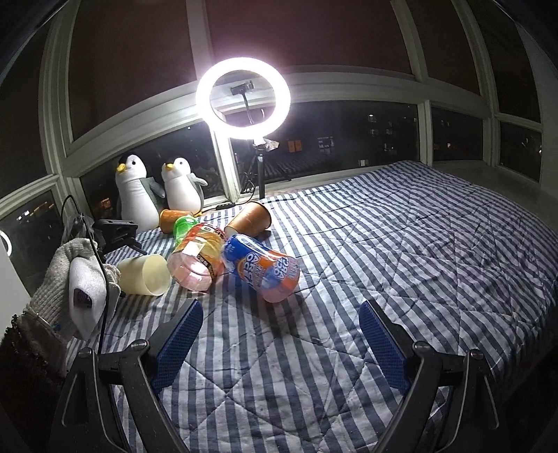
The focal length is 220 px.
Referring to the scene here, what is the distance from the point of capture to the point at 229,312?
0.930ft

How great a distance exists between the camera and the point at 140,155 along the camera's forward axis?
0.634m

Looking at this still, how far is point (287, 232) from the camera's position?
1.500 ft

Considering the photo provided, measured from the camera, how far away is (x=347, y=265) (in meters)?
0.330

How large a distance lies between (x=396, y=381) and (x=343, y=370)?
144 millimetres

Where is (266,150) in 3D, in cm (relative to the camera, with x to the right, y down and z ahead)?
(-4.3, -29.6, 65.4)

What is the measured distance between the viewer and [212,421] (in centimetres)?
15.0

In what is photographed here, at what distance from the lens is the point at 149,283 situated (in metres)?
0.319

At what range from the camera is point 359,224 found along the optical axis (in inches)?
16.87

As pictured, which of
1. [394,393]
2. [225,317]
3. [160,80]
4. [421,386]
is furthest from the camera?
[160,80]

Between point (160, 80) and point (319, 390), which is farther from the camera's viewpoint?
point (160, 80)

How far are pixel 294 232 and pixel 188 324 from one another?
0.370m

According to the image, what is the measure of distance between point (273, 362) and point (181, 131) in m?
0.761

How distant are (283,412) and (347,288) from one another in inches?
7.33

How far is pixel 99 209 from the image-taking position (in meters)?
0.696

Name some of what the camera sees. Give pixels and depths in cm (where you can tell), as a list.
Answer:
- ring light (243, 95)
- pink-orange bottle (196, 260): 30.1 cm
- blue-orange bottle (262, 266): 26.7 cm

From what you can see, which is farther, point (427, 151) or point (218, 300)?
point (427, 151)

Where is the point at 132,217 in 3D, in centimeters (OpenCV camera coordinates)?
(-50.3, -8.2, 60.1)
